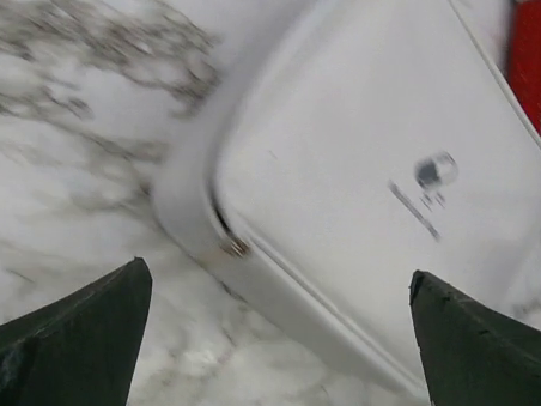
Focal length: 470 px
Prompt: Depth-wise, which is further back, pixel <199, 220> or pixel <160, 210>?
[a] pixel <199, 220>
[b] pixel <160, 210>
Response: b

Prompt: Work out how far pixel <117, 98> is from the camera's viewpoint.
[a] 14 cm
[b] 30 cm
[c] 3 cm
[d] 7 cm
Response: b

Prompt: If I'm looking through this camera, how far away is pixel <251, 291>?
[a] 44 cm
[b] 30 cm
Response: b

